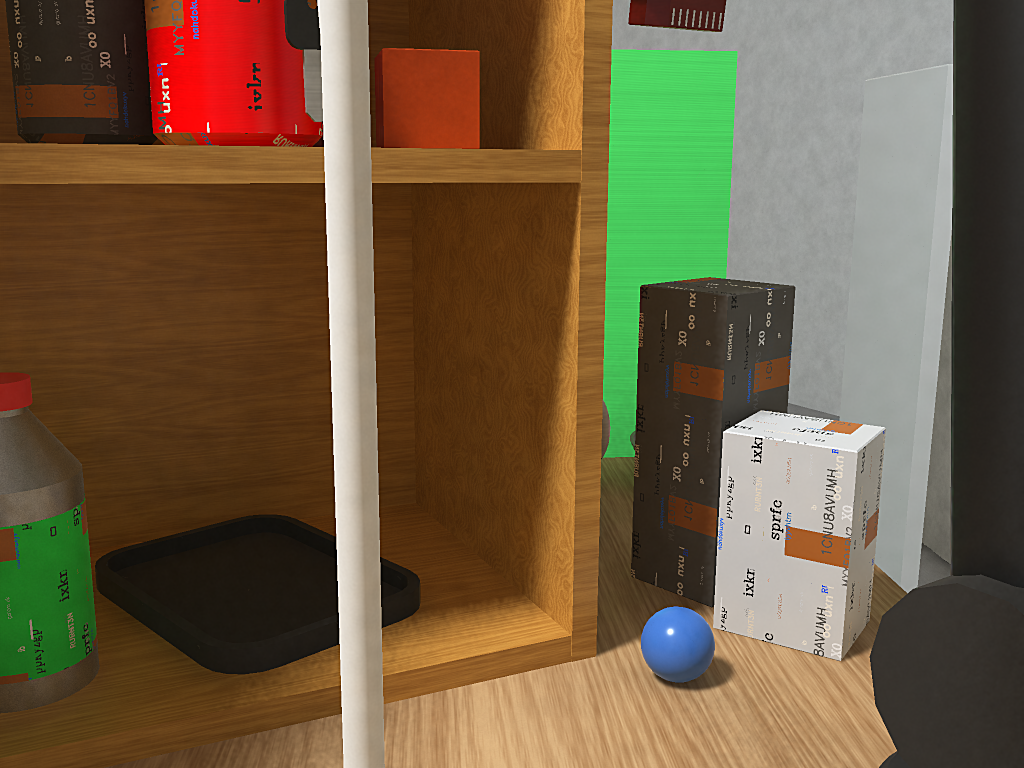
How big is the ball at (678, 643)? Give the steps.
Physical span ≈ 3.8 cm
Edges: (678, 607), (678, 681)
Span in pixels = 681 - 607 = 74 px
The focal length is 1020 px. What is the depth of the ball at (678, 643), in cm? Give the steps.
Distance from the camera = focal length × physical span / span in pixels = 1020 × 3.8 / 74 = 52.4 cm
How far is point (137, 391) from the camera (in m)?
0.691
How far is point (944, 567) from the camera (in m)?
2.720
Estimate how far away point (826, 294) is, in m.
4.337
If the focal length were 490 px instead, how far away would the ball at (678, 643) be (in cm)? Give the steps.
Distance from the camera = focal length × physical span / span in pixels = 490 × 3.8 / 74 = 25.2 cm
